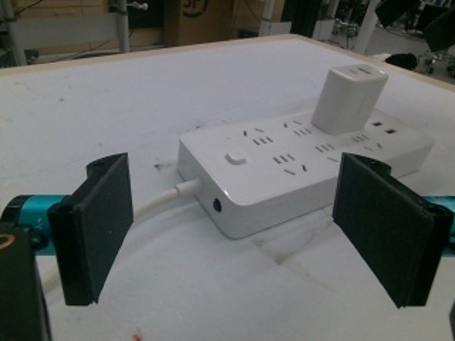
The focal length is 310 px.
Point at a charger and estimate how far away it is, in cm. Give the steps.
Pixel: (350, 97)
Opposite edges: (330, 133), (363, 64)
Size in the image = sqrt((363 - 330)**2 + (133 - 64)**2) = 76 px
Physical size ~ 6.1 cm
Depth = focal length * physical size / size in the image = 310 * 6.1 / 76 = 24.9 cm
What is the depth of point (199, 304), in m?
0.159
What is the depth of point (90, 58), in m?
0.433
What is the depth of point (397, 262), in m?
0.078
